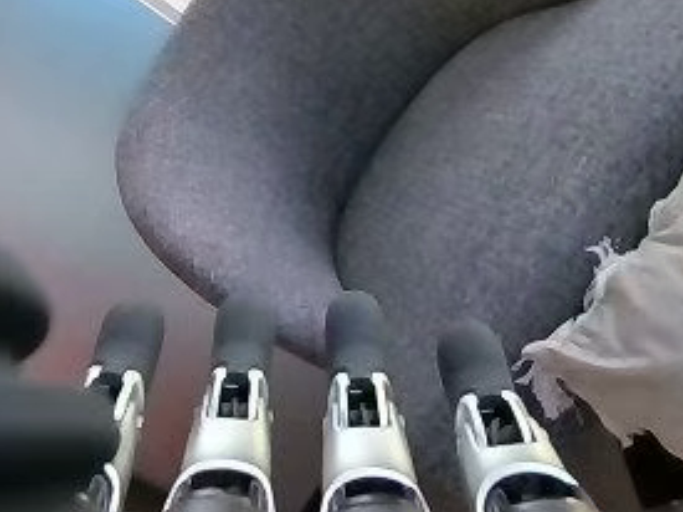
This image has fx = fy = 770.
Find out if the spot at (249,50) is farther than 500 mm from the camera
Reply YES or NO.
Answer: YES.
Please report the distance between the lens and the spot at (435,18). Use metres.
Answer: 1.160 m.
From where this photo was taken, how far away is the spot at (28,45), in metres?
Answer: 1.265 m.
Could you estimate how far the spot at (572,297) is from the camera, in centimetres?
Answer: 72.3 cm.
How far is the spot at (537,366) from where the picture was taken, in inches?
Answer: 28.4 in.
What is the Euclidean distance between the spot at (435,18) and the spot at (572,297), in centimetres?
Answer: 59.3 cm.
